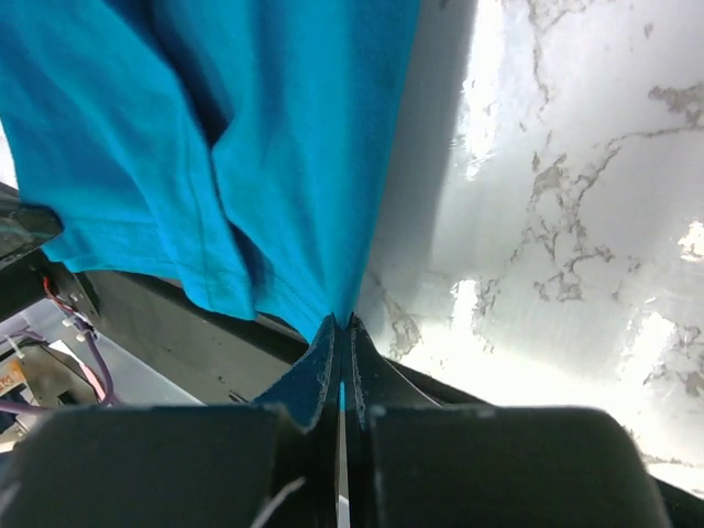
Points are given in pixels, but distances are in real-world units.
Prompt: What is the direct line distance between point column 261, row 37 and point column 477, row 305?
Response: 10.0 cm

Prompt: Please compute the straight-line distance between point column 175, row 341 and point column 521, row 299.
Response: 26.7 cm

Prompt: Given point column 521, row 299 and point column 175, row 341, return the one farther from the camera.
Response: point column 175, row 341

